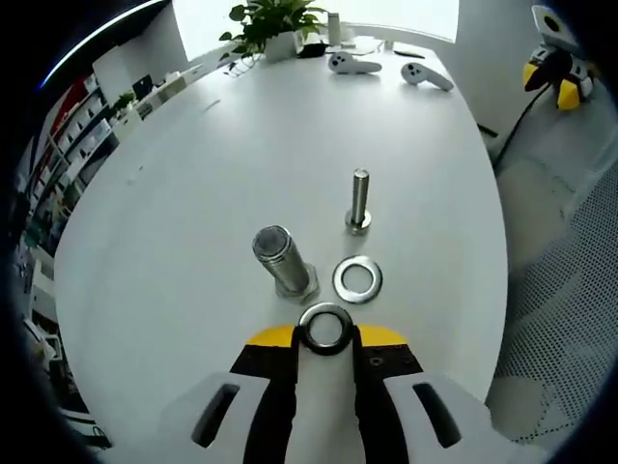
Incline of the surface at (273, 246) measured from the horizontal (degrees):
5
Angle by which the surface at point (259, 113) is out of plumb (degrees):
90
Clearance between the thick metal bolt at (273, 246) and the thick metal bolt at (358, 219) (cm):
4.1
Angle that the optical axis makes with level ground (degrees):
58
